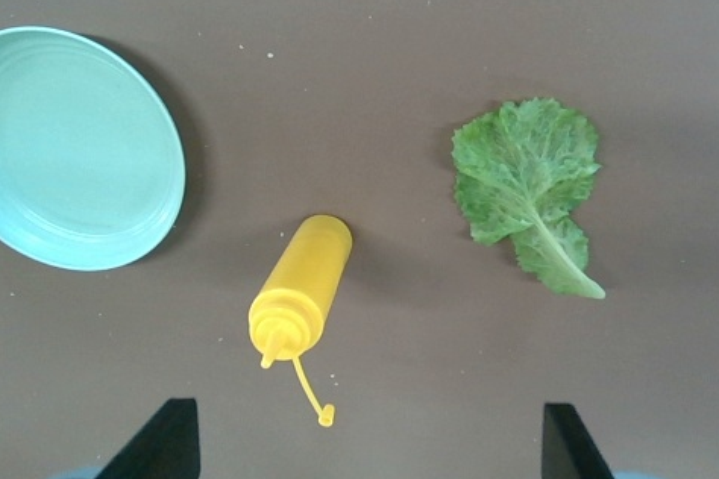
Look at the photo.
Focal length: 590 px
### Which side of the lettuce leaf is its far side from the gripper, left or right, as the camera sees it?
right

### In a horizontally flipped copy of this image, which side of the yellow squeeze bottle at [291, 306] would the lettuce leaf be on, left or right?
left

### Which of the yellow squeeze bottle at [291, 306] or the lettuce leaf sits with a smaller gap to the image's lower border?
the yellow squeeze bottle

